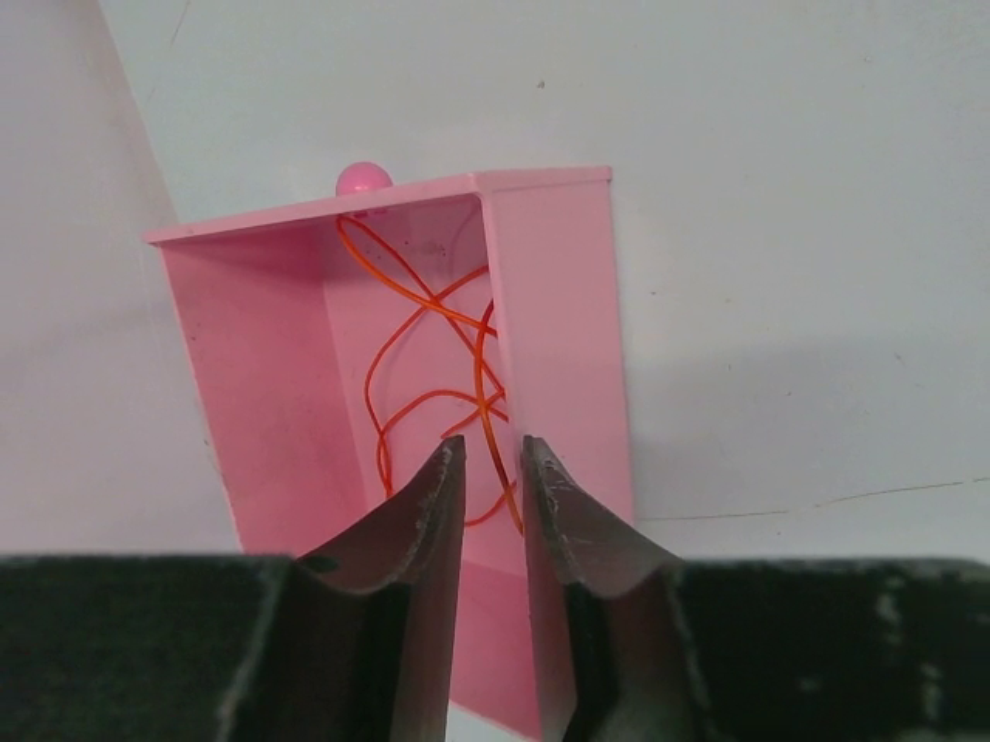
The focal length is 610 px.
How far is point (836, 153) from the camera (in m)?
0.16
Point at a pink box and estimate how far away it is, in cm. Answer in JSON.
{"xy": [286, 320], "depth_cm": 26.3}
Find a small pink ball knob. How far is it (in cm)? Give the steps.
Position in the image: (362, 176)
Opposite edges: (337, 181), (388, 173)
Apparent size = sqrt((388 - 337)**2 + (181 - 173)**2) = 52 px
Physical size ~ 1.7 cm
Distance = focal length * physical size / apparent size = 610 * 1.7 / 52 = 19.9 cm
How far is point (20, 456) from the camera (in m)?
0.27
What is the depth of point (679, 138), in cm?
17.5
